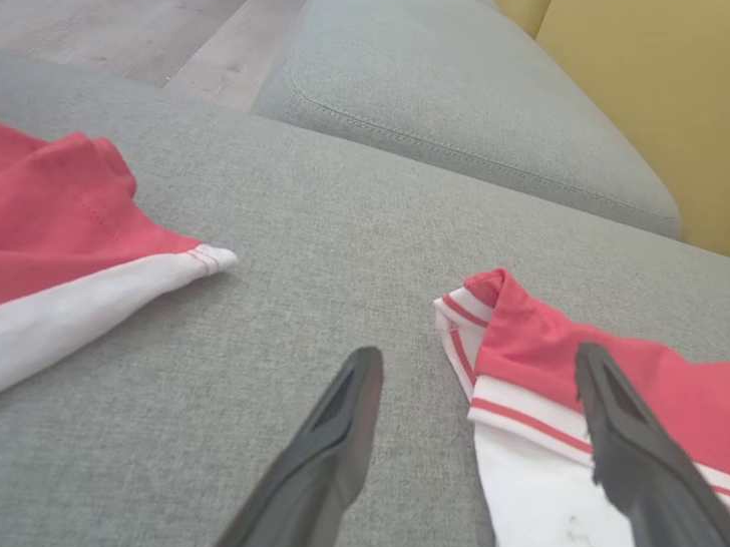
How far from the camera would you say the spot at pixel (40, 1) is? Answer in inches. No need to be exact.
About 57 in.
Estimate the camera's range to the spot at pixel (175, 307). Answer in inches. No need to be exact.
Roughly 8 in.
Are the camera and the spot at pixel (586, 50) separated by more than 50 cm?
yes
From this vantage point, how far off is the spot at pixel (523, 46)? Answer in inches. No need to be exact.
40 in or so.
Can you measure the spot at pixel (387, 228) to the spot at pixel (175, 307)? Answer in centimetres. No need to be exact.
roughly 12 cm
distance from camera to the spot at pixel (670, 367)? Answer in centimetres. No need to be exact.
19 cm or so.
